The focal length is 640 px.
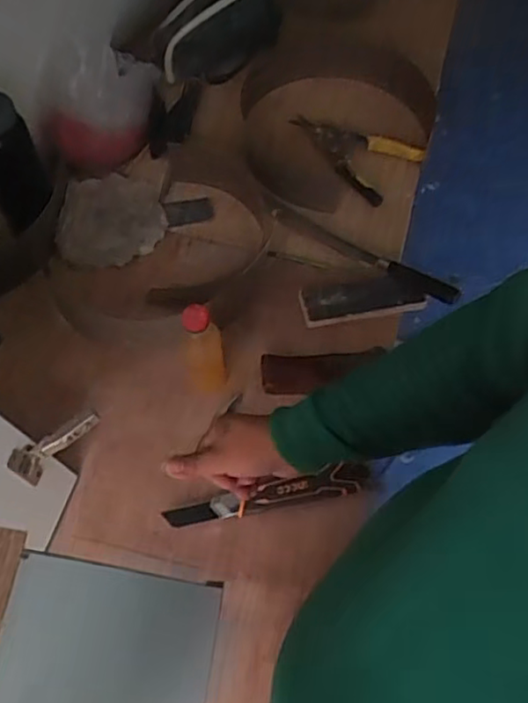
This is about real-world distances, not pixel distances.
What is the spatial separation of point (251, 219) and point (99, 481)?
45.4 centimetres

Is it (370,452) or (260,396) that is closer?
(370,452)

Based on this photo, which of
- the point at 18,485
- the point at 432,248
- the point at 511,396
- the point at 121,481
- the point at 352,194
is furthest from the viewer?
the point at 432,248

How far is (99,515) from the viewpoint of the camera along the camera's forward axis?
2.553ft

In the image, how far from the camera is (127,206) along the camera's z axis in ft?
3.315

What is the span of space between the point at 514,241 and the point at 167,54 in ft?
3.299

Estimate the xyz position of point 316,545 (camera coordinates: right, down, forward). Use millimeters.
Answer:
(61, 228, 758)

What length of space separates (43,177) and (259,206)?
0.320 metres

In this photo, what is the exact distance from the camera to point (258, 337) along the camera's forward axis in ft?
2.894

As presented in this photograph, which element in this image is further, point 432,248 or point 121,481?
point 432,248

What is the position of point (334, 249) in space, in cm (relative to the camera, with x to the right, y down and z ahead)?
(10.7, -15.5, 96.7)

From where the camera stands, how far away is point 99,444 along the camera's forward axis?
825mm

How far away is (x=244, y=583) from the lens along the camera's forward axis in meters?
0.745

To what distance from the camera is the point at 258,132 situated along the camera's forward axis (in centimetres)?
103.9

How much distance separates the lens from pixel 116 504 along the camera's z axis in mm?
784

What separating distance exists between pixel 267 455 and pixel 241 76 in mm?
741

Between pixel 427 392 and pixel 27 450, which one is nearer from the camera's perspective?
pixel 427 392

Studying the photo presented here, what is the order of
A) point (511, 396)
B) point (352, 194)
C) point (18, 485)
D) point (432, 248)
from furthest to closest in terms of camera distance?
point (432, 248) → point (352, 194) → point (18, 485) → point (511, 396)

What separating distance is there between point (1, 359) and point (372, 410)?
57.0 centimetres

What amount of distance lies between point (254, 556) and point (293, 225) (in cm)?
49.5

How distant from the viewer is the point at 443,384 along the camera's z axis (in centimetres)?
50.8

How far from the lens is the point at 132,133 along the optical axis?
3.296ft

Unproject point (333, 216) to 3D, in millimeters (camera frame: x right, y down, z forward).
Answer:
(108, -212, 1001)
